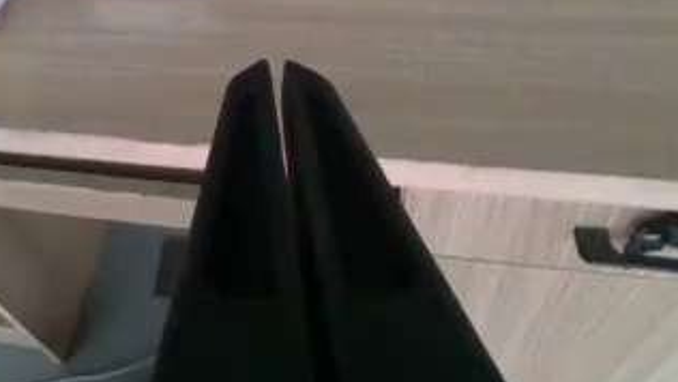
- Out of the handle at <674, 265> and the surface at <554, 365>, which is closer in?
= handle at <674, 265>
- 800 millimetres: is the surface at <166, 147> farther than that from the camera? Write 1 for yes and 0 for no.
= 0
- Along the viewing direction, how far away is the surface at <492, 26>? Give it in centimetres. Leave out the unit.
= 46.9
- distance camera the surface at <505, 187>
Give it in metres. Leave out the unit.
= 0.428
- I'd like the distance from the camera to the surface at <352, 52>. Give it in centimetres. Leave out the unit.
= 46.0
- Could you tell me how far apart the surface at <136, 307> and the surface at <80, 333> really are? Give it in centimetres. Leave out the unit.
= 9.6
